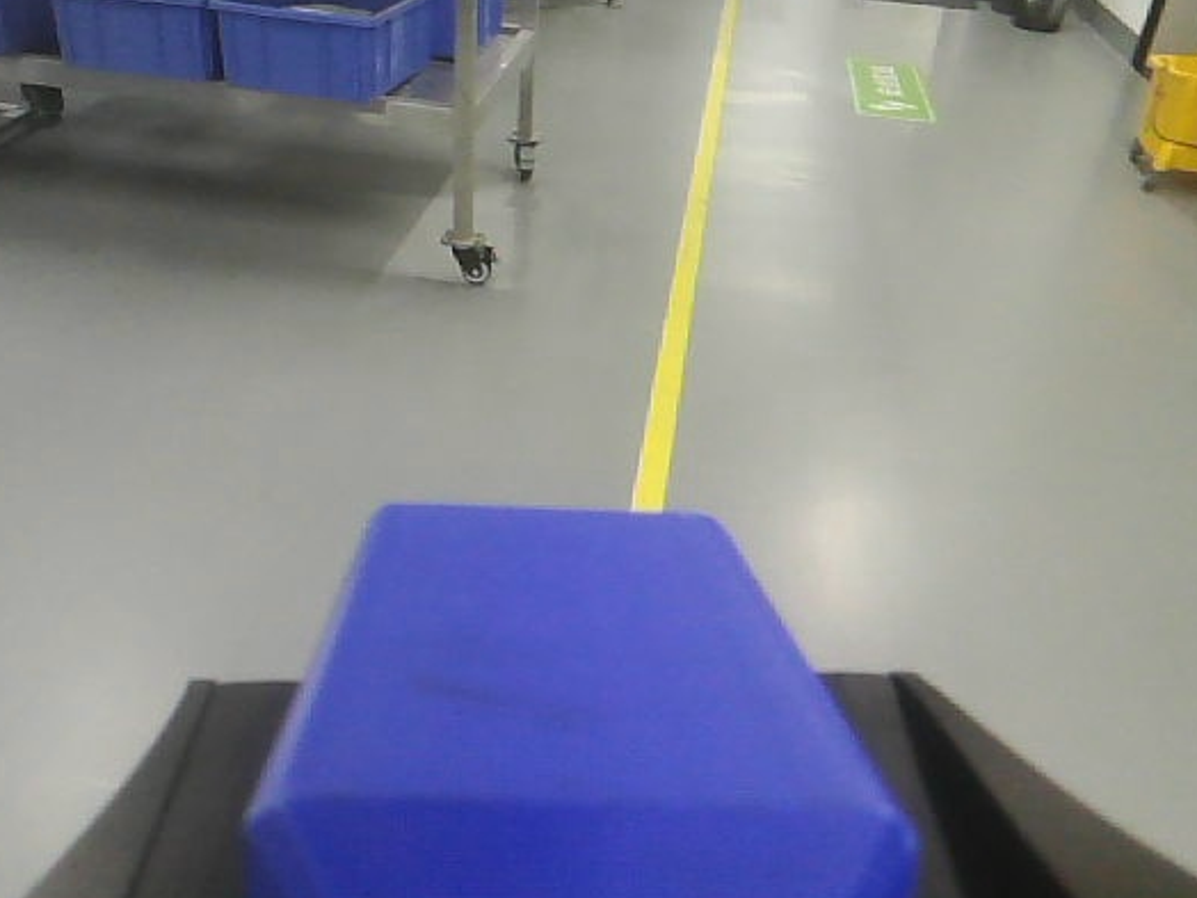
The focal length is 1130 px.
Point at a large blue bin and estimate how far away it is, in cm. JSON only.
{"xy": [569, 798], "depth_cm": 7.1}
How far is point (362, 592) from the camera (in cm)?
9.6
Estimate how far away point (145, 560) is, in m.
1.64
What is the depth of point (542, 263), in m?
2.51
